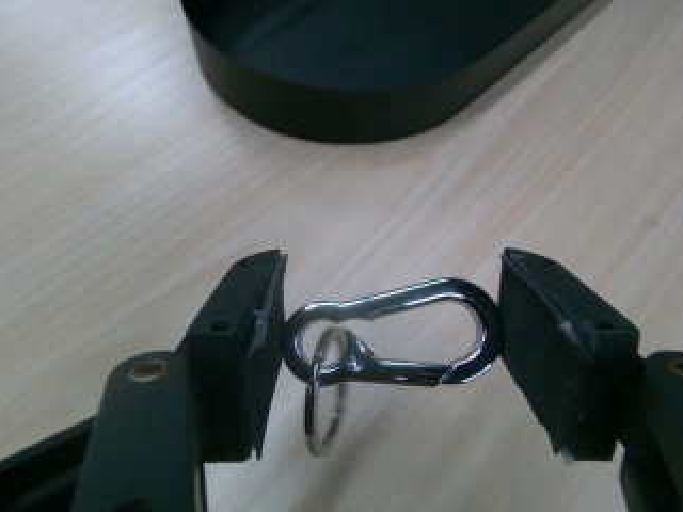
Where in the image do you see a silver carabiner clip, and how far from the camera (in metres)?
(398, 333), 0.162 metres

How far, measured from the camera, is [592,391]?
70mm

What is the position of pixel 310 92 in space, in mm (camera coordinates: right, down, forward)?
(-12, -63, 178)

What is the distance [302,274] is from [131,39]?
0.517ft

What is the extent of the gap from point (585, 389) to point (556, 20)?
0.727 ft

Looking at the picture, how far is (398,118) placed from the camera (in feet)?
0.627

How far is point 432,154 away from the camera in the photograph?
0.660 feet

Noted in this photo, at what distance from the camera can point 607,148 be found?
0.207 m

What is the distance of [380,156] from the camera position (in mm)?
200

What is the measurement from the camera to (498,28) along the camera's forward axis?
243 millimetres

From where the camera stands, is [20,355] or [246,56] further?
[246,56]

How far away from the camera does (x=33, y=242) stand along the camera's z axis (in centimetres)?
17.4

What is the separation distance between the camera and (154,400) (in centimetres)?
6.1

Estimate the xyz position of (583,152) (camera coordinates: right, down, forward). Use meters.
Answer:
(0.109, -0.046, 0.205)

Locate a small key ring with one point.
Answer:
(323, 397)

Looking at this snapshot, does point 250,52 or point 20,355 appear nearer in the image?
point 20,355

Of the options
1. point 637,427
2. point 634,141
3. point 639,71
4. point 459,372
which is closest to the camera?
point 637,427

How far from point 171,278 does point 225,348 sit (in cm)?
10.8

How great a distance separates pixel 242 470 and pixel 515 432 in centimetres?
8.7
